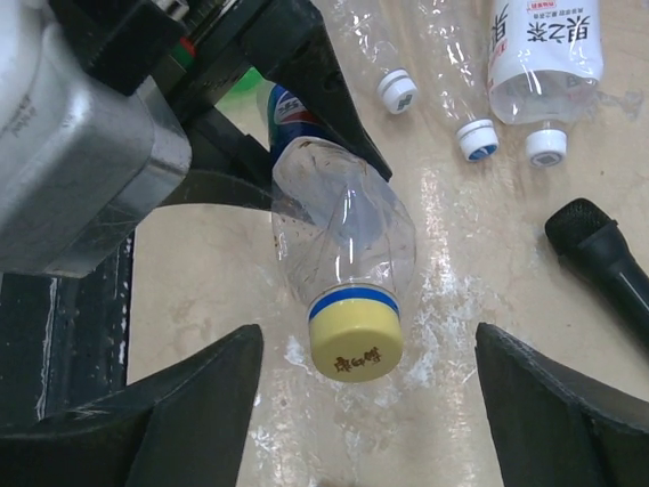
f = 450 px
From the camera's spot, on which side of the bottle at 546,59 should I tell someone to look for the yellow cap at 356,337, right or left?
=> Left
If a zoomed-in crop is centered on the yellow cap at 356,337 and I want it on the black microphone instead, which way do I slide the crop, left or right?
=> Right
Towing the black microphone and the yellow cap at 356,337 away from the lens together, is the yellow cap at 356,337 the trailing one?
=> Yes
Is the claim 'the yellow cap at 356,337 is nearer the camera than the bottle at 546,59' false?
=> No
